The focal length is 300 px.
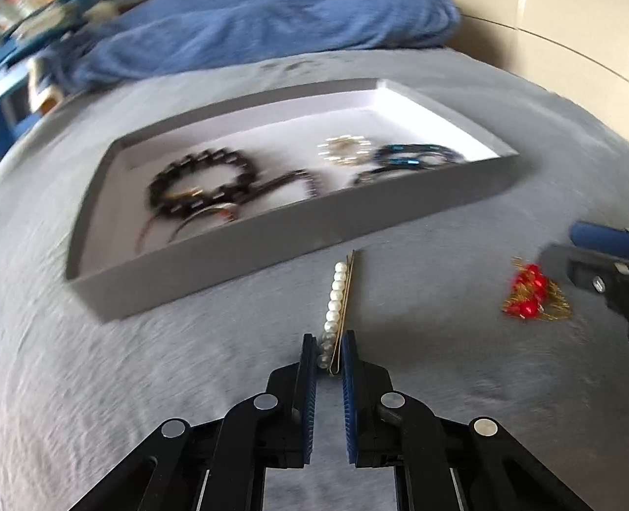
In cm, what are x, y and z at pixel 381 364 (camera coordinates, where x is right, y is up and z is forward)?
(2.8, -4.5, 11.7)

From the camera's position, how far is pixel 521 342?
11.7 cm

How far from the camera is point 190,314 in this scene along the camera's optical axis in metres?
0.14

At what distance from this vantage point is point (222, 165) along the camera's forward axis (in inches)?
9.15

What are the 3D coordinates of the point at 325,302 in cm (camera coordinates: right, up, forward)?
(0.5, -2.2, 14.1)

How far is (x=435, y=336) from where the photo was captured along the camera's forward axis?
0.409 feet

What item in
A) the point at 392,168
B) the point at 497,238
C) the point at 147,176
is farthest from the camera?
the point at 147,176

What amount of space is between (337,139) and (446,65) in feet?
1.96

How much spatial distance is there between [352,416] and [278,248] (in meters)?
0.09

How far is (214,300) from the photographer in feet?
0.47

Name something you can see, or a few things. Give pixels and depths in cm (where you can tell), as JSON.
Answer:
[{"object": "red-bead gold chain", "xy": [534, 294]}, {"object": "grey tray", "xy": [281, 235], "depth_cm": 14.2}, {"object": "cream wardrobe", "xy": [575, 34]}, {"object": "pearl hair pin", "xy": [338, 296], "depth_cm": 14.0}, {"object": "blue blanket", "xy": [272, 29], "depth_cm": 67.5}, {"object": "pearl ring bracelet", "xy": [345, 149]}]

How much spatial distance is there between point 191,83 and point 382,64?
1.295 ft

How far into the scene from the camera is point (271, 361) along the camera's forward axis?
0.399ft

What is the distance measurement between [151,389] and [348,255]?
120mm

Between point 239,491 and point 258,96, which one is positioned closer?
point 239,491

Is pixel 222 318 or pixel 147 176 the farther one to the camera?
pixel 147 176

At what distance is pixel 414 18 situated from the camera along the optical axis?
66.5 centimetres

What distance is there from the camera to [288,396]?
0.08 m
